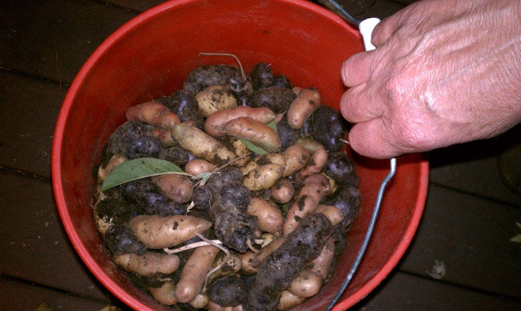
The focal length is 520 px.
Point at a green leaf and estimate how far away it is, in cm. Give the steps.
Location: (139, 171)
Edge pixels: (105, 179), (180, 167)
Size in pixels = √((180 - 105)² + (179 - 167)²) = 76 px
True size ≈ 6.4 cm
Distance from the camera = focal length × true size / size in pixels = 520 × 6.4 / 76 = 43.8 cm
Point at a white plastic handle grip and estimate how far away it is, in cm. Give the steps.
Location: (368, 31)
Edge pixels: (366, 50), (369, 18)
Size in pixels = √((369 - 366)² + (50 - 18)²) = 32 px
True size ≈ 2.4 cm
Distance from the camera = focal length × true size / size in pixels = 520 × 2.4 / 32 = 39.0 cm
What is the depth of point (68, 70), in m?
0.581
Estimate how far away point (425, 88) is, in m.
0.346
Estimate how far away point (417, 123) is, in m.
0.350
